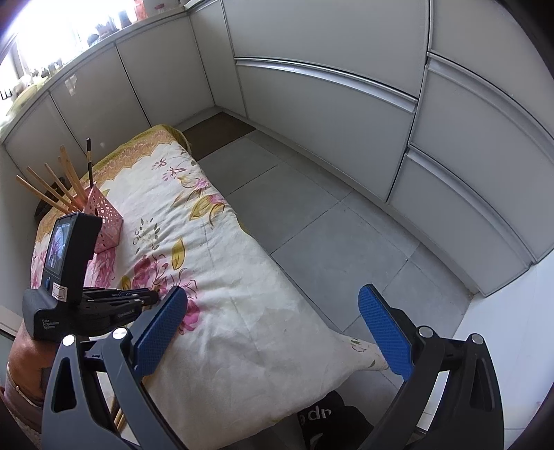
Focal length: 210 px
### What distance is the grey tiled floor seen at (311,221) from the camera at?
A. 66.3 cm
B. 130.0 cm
A

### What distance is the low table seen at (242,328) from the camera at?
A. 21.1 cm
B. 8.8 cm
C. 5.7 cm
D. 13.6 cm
A

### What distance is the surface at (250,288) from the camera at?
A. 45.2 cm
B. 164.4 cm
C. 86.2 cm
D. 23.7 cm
D

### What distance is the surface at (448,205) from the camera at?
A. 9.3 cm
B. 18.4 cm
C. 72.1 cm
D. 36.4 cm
D

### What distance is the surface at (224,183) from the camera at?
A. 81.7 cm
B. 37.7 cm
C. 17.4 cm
A

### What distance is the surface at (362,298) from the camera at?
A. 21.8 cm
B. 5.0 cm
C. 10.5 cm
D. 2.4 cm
C

